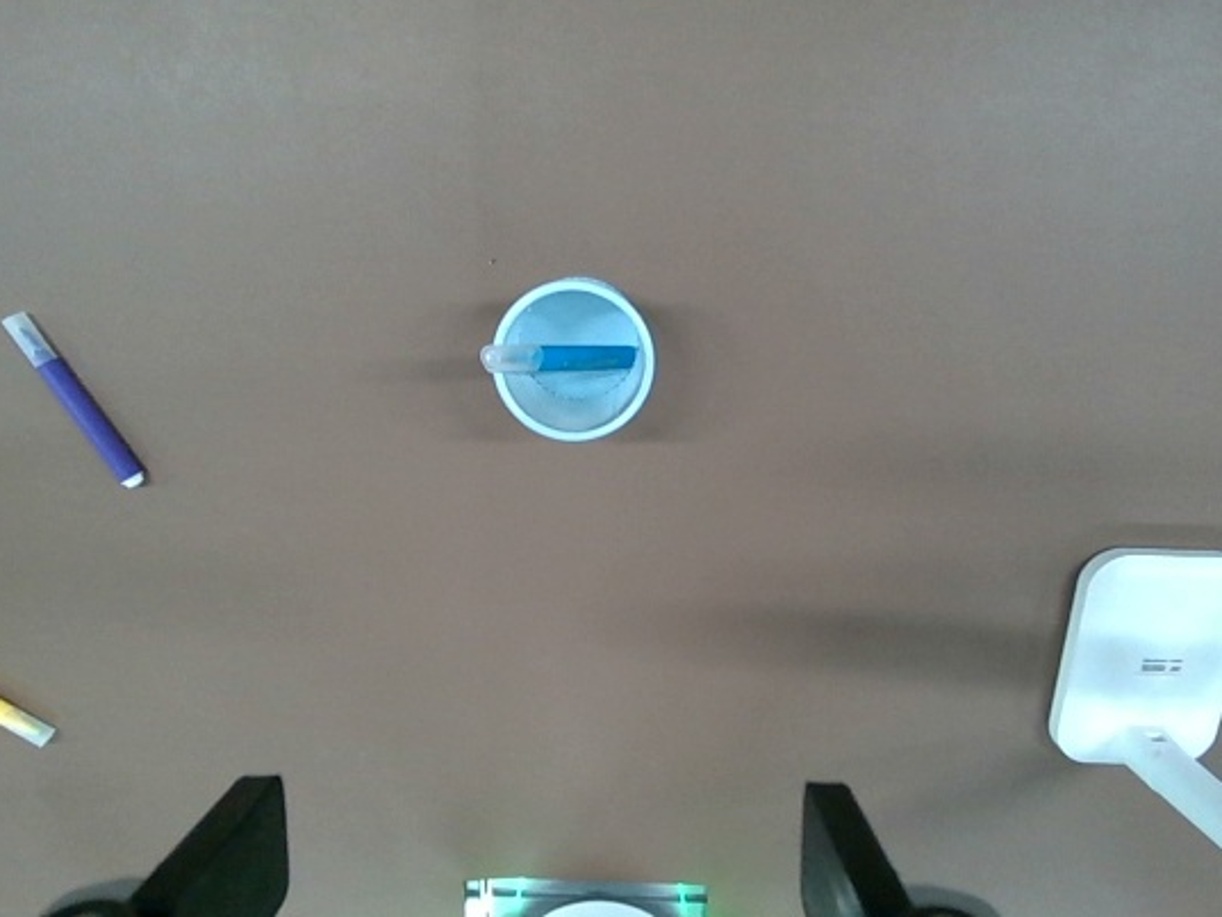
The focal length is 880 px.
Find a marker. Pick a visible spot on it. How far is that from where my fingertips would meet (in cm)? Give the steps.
Where the fingertips would meet: pixel (552, 804), depth: about 16.4 cm
Marker: pixel (21, 326), depth: about 57.6 cm
Ahead = object depth - fingertip depth = 57.6 - 16.4 = 41.2 cm
Right of the fingertips: about -37.8 cm
Down from the fingertips: about -16.4 cm
Total distance = sqrt(ahead^2 + right^2 + down^2) = sqrt(41.2^2 + (-37.8)^2 + (-16.4)^2) = 58.3 cm
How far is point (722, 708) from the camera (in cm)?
66.1
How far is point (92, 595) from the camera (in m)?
0.638
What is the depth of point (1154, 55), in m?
0.528
